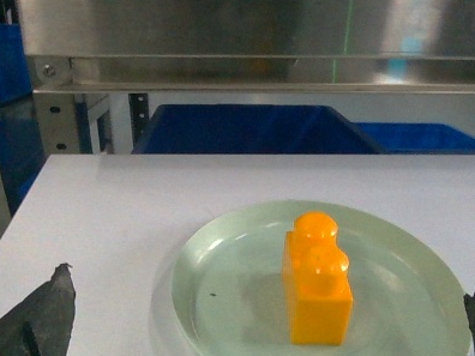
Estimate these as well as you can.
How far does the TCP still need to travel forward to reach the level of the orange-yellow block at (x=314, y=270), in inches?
5.1 in more.
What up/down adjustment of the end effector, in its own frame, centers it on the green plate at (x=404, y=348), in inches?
It's 6.0 in down.
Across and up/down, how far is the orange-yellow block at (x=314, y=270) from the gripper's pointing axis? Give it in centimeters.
You'd move 4.2 cm right and 10.1 cm down.
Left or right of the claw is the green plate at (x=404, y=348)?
The answer is right.
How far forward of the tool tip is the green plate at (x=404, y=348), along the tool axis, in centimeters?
The green plate at (x=404, y=348) is 12.1 cm ahead.
